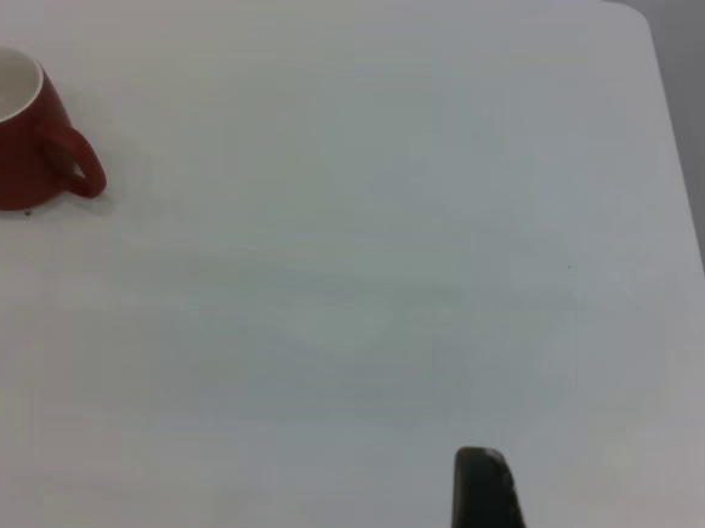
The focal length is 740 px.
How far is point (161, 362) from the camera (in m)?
0.499
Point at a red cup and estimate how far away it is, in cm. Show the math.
Location: (23, 146)
Edge pixels: (36, 61), (36, 204)
Span in the image = 204 - 61 = 143 px
True span ~ 10.2 cm
Distance = focal length * true span / span in the image = 740 * 10.2 / 143 = 52.8 cm
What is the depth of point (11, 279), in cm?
52.3
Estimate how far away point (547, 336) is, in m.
0.530
